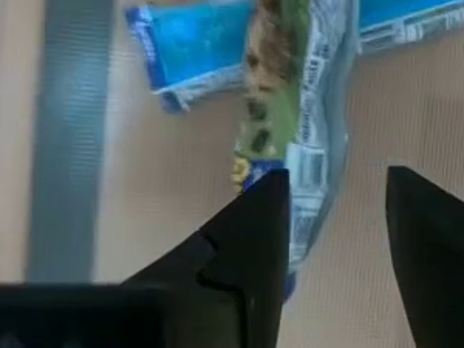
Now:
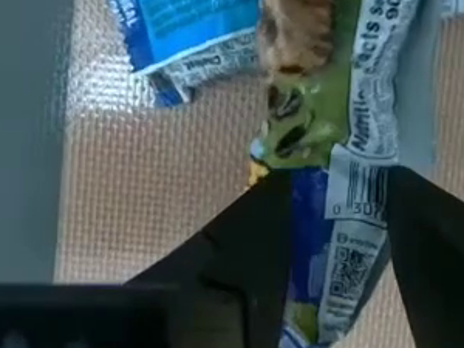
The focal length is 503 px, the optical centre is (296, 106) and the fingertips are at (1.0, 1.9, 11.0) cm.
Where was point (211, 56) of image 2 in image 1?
[204, 82]
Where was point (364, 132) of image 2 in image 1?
[306, 130]
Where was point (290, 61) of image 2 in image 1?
[265, 83]
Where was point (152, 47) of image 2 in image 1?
[165, 76]
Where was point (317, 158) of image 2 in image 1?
[278, 153]
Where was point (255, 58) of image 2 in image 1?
[236, 82]
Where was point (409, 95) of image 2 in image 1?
[333, 106]
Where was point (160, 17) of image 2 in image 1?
[171, 57]
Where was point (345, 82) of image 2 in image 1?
[297, 97]
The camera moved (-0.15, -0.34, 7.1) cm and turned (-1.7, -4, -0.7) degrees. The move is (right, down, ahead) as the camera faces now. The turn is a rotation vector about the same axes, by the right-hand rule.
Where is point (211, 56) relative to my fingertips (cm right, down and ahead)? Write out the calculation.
Same point in image 1: (204, 82)
Lens distortion: small
Without the rotation = (204, 82) rotated by (1.7, 4, 0.7) degrees = (240, 66)
Parallax in x = 240 − 211 = 29 px
Pixels from centre = 240 − 296 = -56 px
Depth = (focal length × move right − pixels from centre × move ahead) ÷ parallax = (503 × (-0.15) − (-56) × 7.1) ÷ 29 = (-75.45 − (-397.6)) ÷ 29 = 322.15 ÷ 29 = 11.1 cm
Right of the camera = (x − centre x) × depth ÷ focal length = (211 − 296) × 11.1 ÷ 503 = -1.9 cm
Down from the camera = (y − centre y) × depth ÷ focal length = (56 − 106) × 11.1 ÷ 503 = -1.1 cm
Offset = (right, down, depth) − fingertips = (-1.9, -1.1, 11.1) − (1.0, 1.9, 11.0) = (-2.9, -3.0, 0.1) cm
Would the fingertips close on that exact spot? no
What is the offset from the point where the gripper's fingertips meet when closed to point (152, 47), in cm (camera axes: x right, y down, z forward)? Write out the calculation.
Same point in image 1: (165, 76)
Lens distortion: small
Without the rotation = (165, 76) rotated by (1.7, 4, 0.7) degrees = (202, 60)
Parallax in x = 202 − 152 = 50 px
Pixels from centre = 202 − 296 = -94 px
Depth = (focal length × move right − pixels from centre × move ahead) ÷ parallax = (503 × (-0.15) − (-94) × 7.1) ÷ 50 = (-75.45 − (-667.4)) ÷ 50 = 591.95 ÷ 50 = 11.8 cm
Right of the camera = (x − centre x) × depth ÷ focal length = (152 − 296) × 11.8 ÷ 503 = -3.4 cm
Down from the camera = (y − centre y) × depth ÷ focal length = (47 − 106) × 11.8 ÷ 503 = -1.4 cm
Offset = (right, down, depth) − fingertips = (-3.4, -1.4, 11.8) − (1.0, 1.9, 11.0) = (-4.4, -3.3, 0.8) cm
Would the fingertips close on that exact spot? no
